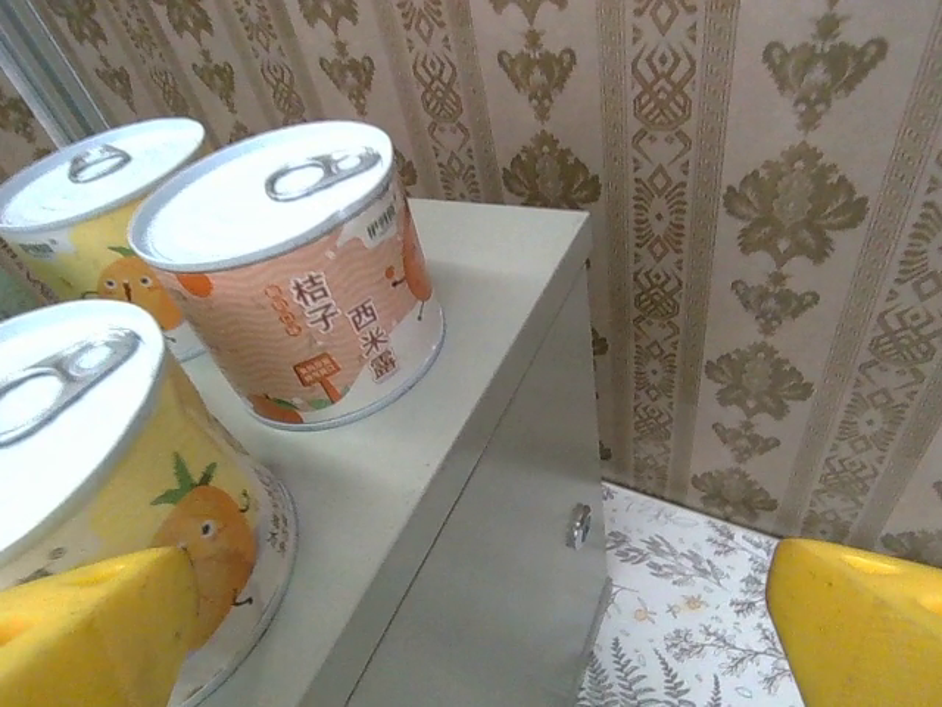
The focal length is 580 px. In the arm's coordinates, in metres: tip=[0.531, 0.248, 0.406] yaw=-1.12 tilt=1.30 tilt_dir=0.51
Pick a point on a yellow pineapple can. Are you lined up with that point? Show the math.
Yellow pineapple can: at (66, 206)
Going straight down, the gripper lands at: (515, 661)
Gap right in the image ~ -0.130 m
Gap up in the image ~ 0.124 m
Image right, in the arm's axes = (cos(yaw), sin(yaw)) = (cos(-1.12), sin(-1.12)) = (0.436, -0.900)
Image up, in the arm's axes = (-sin(yaw), cos(yaw)) = (0.900, 0.436)
Move = gap right * image right + gap up * image up = -0.130 * (0.436, -0.900) + 0.124 * (0.900, 0.436) = (0.055, 0.171) m
New position = tip + move = (0.531, 0.248) + (0.055, 0.171) = (0.586, 0.419) m
Length of the move = sqrt(0.055**2 + 0.171**2) = 0.180 m
Lined up (within 0.02 m)? 0.180 >= 0.02, so no
